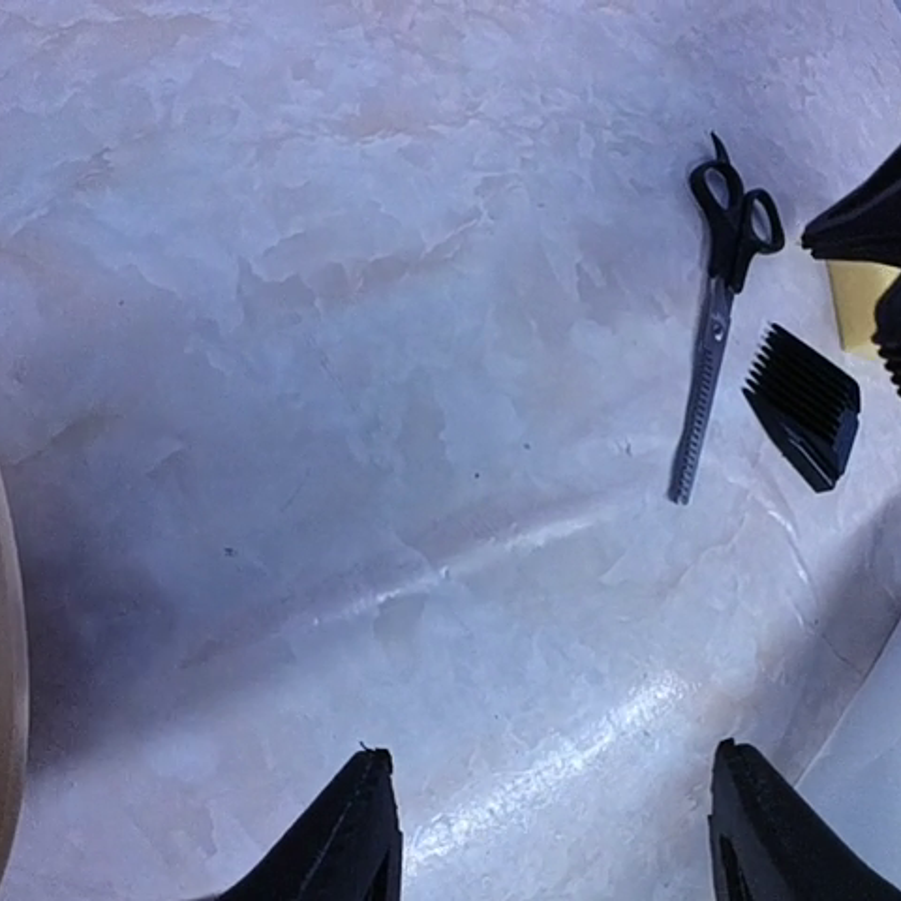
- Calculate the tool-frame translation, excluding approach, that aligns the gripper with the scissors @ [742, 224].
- right by 8.4 cm; up by 5.8 cm
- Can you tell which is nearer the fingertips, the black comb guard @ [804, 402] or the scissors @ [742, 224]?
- the black comb guard
